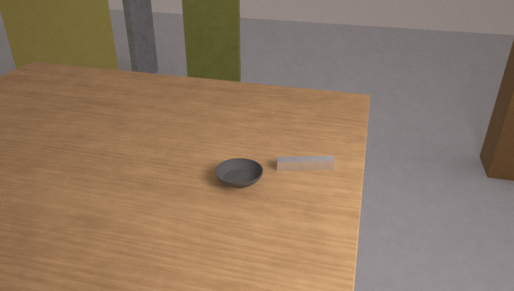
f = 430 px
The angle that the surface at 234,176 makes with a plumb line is 90 degrees.
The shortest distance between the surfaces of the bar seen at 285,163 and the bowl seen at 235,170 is 4 centimetres.
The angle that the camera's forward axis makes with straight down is 61 degrees.
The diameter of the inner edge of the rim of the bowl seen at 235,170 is 9 centimetres.
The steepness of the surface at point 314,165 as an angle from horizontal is 90 degrees.
